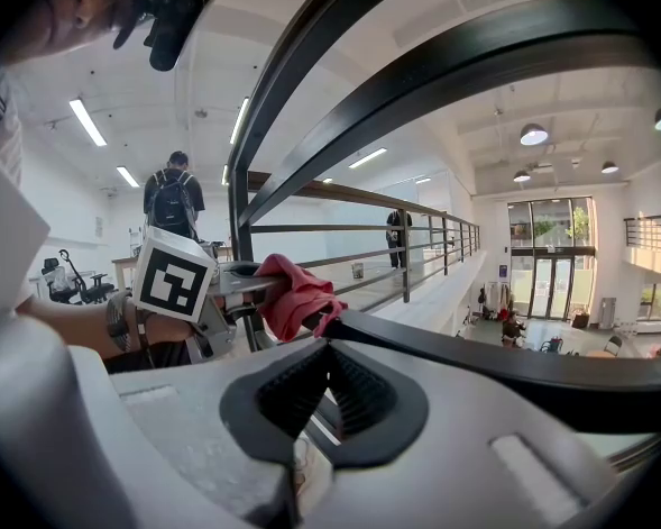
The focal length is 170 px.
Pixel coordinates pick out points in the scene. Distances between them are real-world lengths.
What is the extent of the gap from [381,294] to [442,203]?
3.907 meters

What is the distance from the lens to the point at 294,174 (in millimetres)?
169

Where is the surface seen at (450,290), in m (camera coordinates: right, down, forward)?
(1.389, 0.307, 1.729)

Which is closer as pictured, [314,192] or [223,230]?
[314,192]

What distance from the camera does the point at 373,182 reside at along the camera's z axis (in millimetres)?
5047

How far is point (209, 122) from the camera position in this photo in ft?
7.655

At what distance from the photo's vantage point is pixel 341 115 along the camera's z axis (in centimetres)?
10.3

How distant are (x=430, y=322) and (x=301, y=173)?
4.340 ft

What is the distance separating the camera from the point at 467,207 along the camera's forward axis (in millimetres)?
4228

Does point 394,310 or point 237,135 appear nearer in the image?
point 237,135

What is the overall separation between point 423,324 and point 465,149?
17.587ft

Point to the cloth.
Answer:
(295, 295)

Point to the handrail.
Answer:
(503, 367)

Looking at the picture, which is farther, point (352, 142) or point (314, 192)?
point (314, 192)

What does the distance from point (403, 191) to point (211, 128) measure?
196.57 inches

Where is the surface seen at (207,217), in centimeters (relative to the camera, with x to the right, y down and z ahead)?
(-405.1, -152.4, 472.0)

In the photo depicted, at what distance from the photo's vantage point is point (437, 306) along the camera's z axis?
1.314 meters

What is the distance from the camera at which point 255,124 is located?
0.257m

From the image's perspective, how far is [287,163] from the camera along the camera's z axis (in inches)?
6.90
